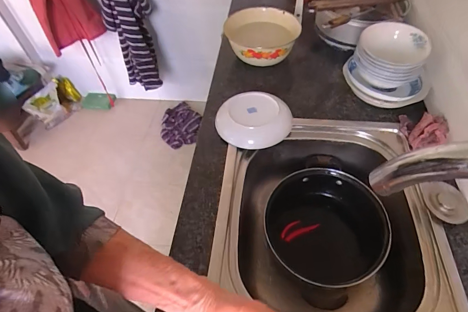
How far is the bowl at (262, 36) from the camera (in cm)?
82.6
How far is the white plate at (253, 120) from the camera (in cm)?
67.4
